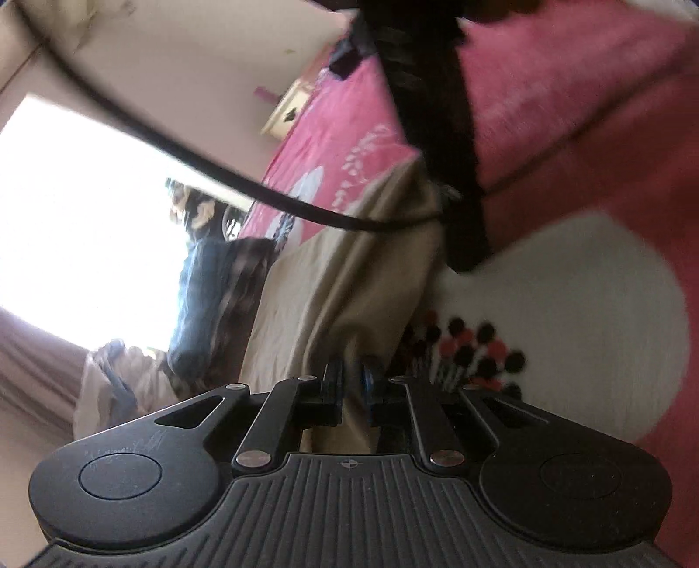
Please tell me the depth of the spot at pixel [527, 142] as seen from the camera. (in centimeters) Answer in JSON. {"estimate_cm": 14.9}
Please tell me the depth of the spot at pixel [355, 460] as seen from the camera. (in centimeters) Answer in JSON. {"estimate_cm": 6.1}
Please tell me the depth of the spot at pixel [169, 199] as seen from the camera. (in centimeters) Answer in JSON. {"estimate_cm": 207.6}
